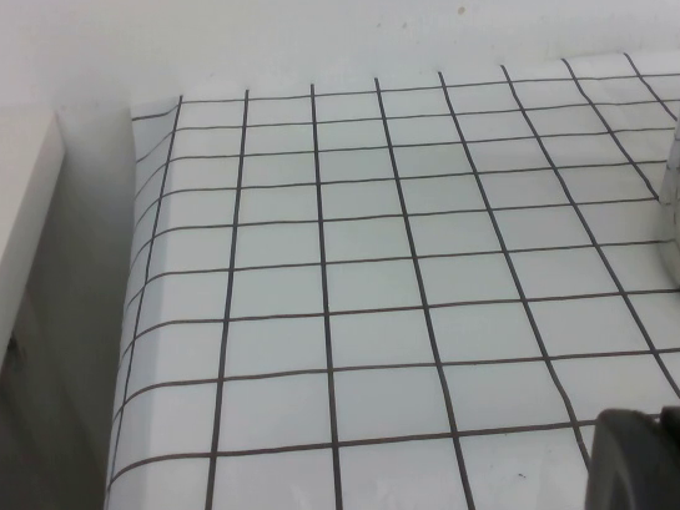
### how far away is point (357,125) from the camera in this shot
Around 48.8 centimeters.

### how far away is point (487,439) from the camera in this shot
Around 29.1 centimeters.

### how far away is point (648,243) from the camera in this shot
Around 38.1 centimeters.

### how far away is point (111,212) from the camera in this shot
Around 56.9 centimeters.

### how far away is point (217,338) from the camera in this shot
Around 34.0 centimeters.

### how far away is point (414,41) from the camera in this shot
Around 53.4 centimeters.

